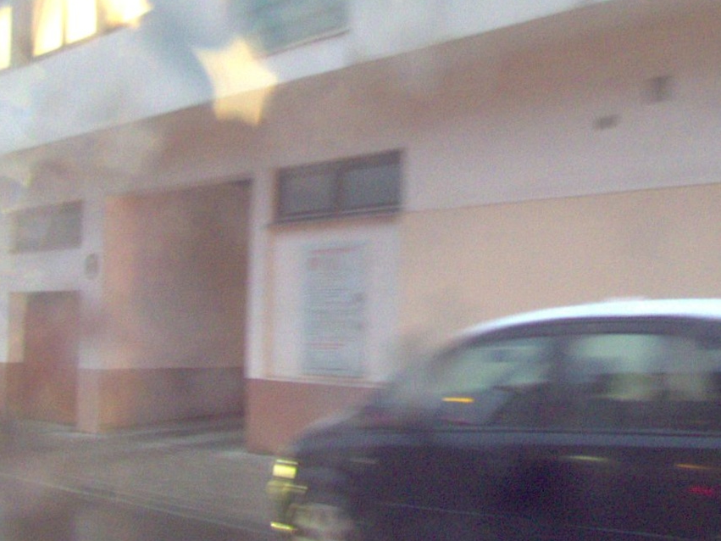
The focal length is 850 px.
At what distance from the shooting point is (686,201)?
694 cm

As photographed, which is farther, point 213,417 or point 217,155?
point 213,417

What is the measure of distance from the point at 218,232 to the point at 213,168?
335 cm

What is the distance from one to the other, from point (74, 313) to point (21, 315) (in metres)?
1.67

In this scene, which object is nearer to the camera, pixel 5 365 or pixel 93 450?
pixel 93 450

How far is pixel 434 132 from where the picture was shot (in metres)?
8.77

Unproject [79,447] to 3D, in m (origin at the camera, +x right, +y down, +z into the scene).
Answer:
(-3.98, 2.43, 12.07)

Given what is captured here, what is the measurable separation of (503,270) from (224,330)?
7443mm

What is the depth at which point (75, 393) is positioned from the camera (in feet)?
45.0

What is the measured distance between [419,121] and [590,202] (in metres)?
2.19

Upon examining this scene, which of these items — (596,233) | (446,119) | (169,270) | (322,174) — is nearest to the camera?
(596,233)

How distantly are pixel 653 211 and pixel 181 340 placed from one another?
875 cm

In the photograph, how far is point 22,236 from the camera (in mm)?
14863

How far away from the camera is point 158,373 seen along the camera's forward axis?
13426mm

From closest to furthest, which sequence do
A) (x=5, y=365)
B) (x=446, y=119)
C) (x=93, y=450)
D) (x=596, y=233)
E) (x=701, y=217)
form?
(x=701, y=217)
(x=596, y=233)
(x=446, y=119)
(x=93, y=450)
(x=5, y=365)

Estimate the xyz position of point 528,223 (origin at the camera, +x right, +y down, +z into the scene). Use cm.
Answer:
(158, -43, 793)

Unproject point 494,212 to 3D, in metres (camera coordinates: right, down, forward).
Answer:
(1.30, -0.54, 8.17)

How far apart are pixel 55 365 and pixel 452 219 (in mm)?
8481

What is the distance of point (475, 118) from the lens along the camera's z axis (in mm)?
8472

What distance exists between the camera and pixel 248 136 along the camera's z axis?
1074 cm

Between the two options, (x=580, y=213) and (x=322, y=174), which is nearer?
(x=580, y=213)

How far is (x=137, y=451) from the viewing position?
13.1m

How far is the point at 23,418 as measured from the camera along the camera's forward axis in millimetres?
14893
